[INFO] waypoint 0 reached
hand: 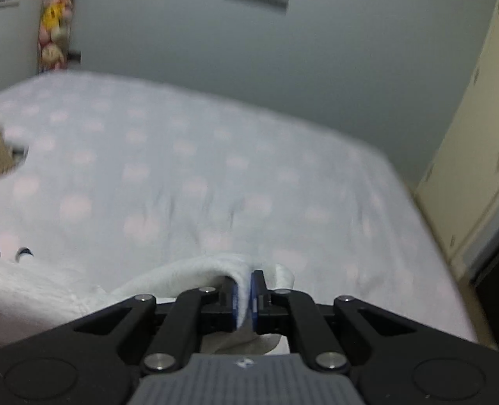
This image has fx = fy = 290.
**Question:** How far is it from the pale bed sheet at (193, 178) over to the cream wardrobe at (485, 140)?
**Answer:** 1.72 m

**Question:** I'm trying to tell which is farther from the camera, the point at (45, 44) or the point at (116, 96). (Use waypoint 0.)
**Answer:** The point at (45, 44)

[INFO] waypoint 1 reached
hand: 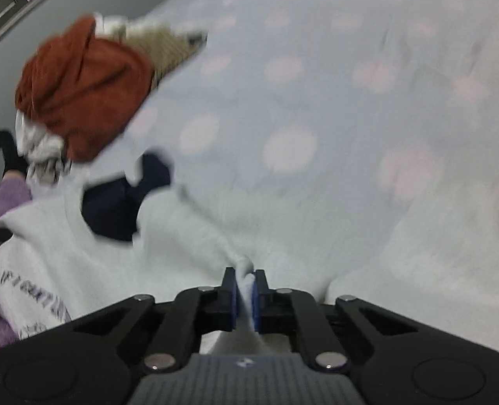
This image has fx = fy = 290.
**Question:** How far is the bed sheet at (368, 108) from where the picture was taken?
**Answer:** 0.34 m

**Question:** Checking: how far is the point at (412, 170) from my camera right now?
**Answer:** 0.27 m

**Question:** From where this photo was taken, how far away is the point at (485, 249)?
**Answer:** 0.20 m

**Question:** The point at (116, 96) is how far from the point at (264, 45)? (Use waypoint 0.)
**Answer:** 0.99 m

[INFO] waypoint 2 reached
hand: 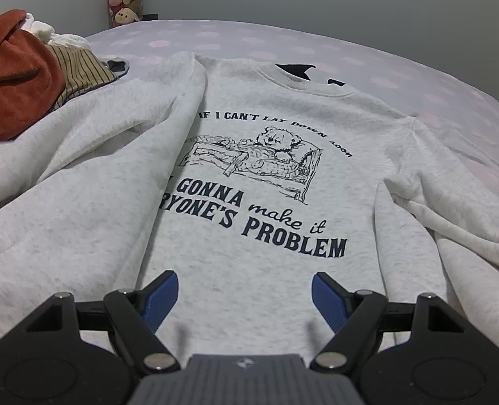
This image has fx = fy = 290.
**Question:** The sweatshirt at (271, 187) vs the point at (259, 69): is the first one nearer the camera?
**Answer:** Yes

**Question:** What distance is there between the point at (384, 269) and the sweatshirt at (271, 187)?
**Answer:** 0.13 m

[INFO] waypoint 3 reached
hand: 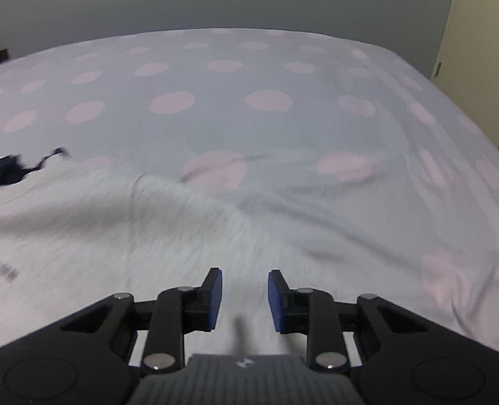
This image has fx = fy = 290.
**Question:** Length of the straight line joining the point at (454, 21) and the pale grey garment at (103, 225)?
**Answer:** 1.95 m

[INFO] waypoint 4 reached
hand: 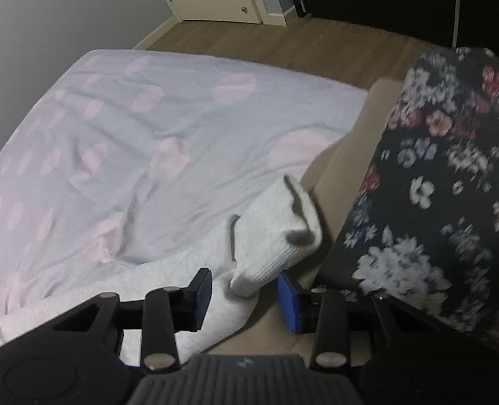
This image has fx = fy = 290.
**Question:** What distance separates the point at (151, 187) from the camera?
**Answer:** 0.34 m

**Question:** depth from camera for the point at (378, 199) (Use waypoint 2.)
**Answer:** 0.25 m

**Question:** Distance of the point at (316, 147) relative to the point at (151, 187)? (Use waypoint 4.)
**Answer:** 0.20 m

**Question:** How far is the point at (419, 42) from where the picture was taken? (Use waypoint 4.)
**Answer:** 0.98 m

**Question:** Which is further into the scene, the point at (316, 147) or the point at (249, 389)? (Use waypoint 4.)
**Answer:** The point at (316, 147)

